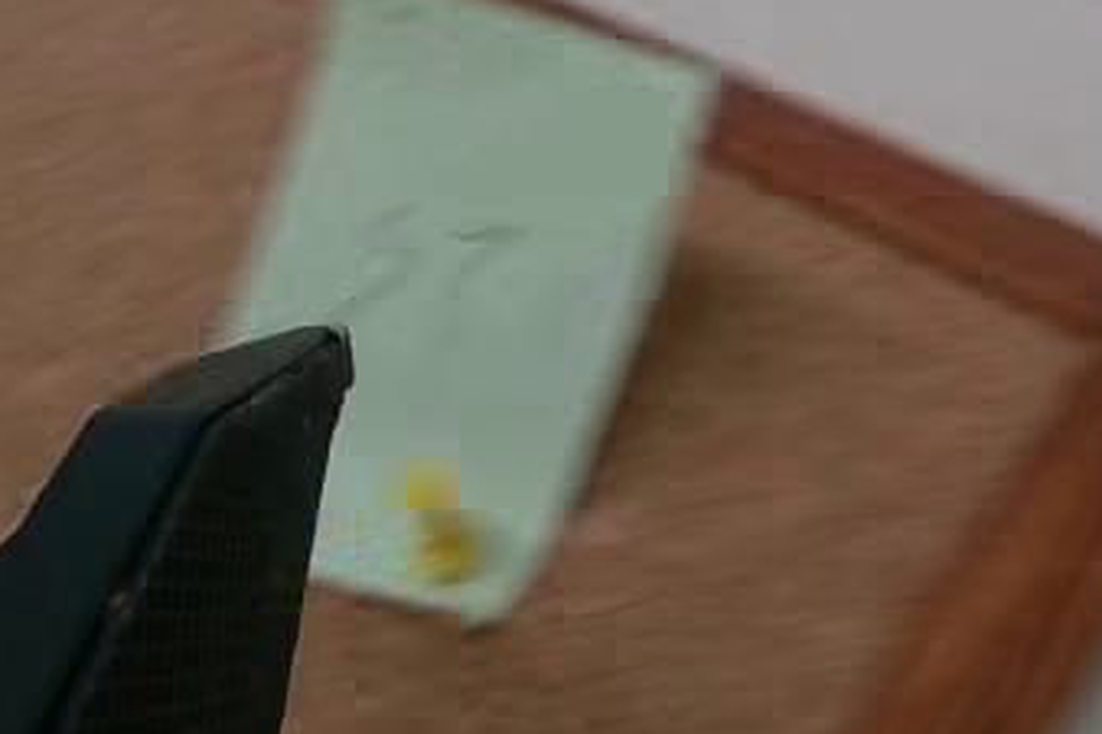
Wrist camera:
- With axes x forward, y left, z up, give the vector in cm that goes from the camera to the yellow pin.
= [15.1, 2.6, -3.2]
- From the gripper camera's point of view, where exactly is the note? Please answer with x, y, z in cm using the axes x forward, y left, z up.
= [15.8, 2.1, -0.1]
